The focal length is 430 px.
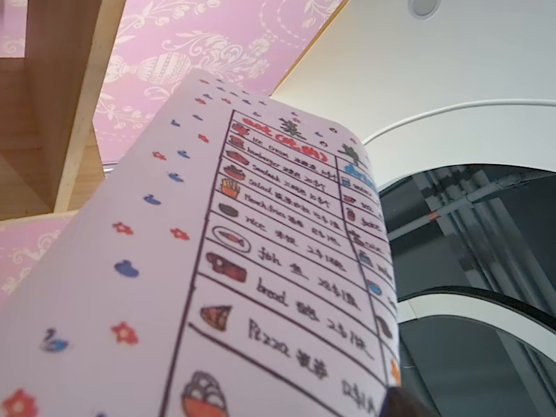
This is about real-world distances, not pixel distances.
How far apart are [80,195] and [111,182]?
0.331 meters

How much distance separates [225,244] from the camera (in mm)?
151

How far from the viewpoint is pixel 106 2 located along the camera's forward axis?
0.693ft

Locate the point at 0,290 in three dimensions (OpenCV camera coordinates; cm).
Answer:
(-53.0, 15.2, 74.6)

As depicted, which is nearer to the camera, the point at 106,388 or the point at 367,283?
the point at 106,388

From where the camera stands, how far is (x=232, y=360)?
11.9 cm

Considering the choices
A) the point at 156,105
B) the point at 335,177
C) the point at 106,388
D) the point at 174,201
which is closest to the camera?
the point at 106,388

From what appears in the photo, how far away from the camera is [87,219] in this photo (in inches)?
4.88

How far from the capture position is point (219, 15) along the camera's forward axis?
2.129 feet

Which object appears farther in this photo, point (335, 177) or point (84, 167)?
point (84, 167)

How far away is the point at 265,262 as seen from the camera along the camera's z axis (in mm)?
157

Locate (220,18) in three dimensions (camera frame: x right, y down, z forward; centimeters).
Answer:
(-9.1, -28.1, 65.8)

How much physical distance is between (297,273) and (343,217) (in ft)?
0.174

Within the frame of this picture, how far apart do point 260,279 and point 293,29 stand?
2.291ft

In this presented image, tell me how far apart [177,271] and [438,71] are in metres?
1.928

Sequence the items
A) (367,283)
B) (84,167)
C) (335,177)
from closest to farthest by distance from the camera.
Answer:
(367,283)
(335,177)
(84,167)

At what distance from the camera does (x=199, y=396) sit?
105 millimetres

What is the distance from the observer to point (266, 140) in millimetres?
224

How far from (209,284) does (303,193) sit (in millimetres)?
82

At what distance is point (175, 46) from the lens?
26.30 inches

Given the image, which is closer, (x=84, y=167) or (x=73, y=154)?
(x=73, y=154)

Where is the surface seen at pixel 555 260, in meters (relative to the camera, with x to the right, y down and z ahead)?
(1.098, 0.186, 2.162)

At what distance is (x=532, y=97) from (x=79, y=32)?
171.7 cm
